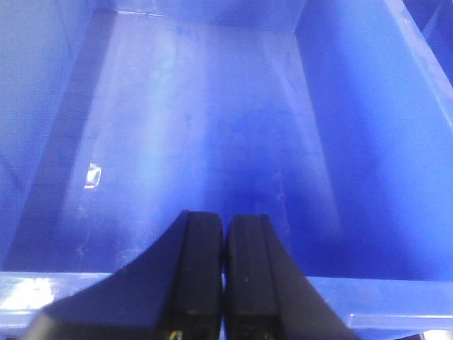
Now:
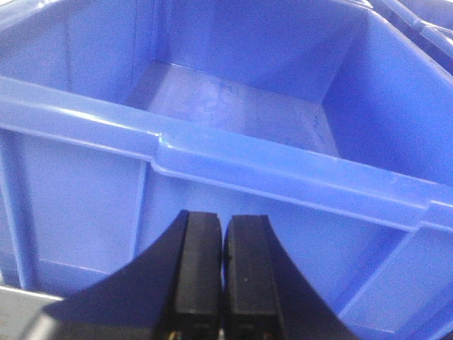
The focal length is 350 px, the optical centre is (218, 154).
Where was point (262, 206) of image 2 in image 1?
hidden
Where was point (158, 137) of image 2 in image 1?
hidden
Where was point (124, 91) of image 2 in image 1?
[65, 73]
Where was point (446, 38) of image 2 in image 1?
out of view
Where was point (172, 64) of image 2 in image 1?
[118, 12]
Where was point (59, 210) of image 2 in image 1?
out of view
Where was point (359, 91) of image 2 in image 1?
[330, 31]
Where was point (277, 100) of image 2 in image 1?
[244, 38]
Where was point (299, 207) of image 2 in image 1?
hidden
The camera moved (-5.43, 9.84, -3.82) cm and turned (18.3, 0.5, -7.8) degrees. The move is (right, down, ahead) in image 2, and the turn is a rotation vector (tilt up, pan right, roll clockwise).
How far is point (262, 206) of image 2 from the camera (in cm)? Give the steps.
Match in image 1: hidden, so can't triangulate
Depth ~ 17.5 cm
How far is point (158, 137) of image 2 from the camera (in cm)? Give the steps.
Match in image 1: hidden, so can't triangulate
Depth ~ 15.5 cm
